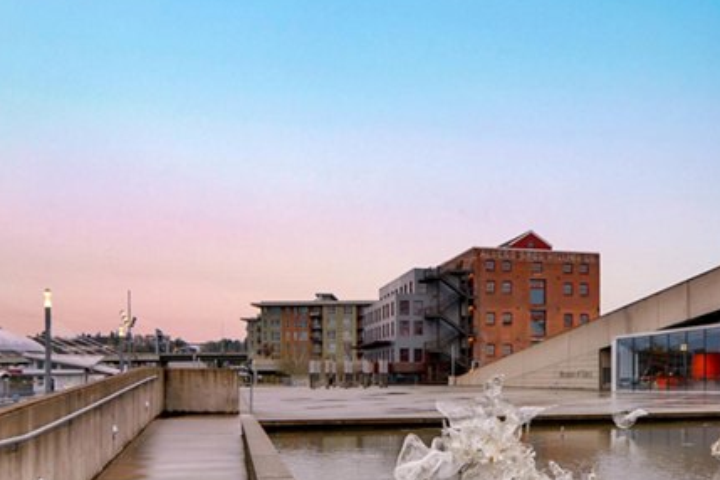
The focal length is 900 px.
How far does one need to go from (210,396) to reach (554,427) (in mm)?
9342

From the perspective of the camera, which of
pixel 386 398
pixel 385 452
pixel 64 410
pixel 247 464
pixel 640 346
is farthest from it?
pixel 640 346

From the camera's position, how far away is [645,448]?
1671cm

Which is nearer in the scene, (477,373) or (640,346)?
(640,346)

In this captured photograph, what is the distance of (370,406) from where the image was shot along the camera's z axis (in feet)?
99.7

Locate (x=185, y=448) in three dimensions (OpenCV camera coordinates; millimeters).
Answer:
(-2896, 3477, 15055)

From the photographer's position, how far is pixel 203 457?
45.2ft

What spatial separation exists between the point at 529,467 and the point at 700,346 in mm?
38832

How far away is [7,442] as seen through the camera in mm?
6284

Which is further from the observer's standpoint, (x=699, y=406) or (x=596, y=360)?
(x=596, y=360)

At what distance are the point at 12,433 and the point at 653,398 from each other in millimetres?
34280

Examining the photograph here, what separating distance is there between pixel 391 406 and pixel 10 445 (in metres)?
24.7

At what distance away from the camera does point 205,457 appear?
1375 centimetres

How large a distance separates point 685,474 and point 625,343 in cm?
4077

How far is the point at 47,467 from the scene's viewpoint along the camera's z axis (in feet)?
26.3

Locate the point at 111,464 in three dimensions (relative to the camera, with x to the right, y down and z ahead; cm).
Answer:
(-347, 314, 1271)

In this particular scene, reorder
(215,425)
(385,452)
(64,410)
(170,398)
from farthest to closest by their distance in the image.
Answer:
(170,398), (215,425), (385,452), (64,410)

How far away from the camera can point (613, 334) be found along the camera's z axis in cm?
5404

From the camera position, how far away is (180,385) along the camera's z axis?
964 inches

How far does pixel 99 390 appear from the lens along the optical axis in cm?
1184

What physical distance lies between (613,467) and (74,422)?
8394mm

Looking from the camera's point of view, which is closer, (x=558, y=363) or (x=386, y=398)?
(x=386, y=398)

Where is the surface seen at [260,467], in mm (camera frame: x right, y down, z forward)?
(-1025, 2362, 9353)
